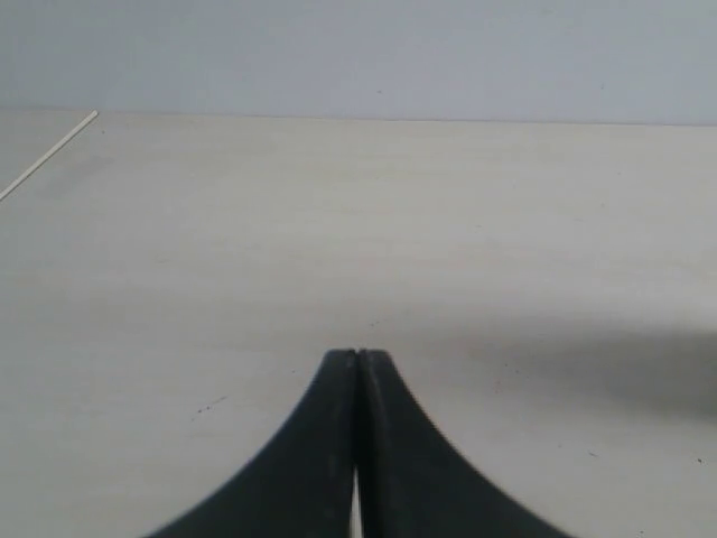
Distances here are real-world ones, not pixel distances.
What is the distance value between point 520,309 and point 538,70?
0.341 meters

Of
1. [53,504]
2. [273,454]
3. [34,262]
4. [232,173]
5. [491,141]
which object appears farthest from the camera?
[491,141]

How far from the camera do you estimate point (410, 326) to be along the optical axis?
0.376 metres

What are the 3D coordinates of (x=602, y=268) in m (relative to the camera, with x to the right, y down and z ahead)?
(0.189, 0.019, 0.427)

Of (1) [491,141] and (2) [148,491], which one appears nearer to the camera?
(2) [148,491]

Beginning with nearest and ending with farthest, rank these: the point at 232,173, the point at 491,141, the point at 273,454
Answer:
the point at 273,454, the point at 232,173, the point at 491,141

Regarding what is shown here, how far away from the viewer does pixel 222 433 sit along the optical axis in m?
0.310

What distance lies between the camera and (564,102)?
0.636 metres

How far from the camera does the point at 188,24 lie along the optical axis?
0.613m

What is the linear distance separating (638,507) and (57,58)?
2.316 feet

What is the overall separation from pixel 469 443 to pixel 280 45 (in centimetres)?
48.1

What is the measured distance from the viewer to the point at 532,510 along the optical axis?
0.896 ft

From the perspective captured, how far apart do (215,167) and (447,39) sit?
0.286 metres

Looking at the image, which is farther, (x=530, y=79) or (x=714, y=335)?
(x=530, y=79)

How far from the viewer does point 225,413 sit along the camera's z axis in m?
0.321

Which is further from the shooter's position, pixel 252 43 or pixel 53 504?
pixel 252 43

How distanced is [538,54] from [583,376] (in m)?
0.397

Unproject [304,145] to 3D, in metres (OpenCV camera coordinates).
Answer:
(-0.057, -0.109, 0.609)

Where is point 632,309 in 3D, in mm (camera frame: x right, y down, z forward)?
(193, 46, 389)

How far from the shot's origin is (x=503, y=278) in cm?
41.8

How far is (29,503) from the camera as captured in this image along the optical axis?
27.8 cm

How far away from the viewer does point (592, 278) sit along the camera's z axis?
1.367 ft

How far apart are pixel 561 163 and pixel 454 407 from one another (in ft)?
1.120
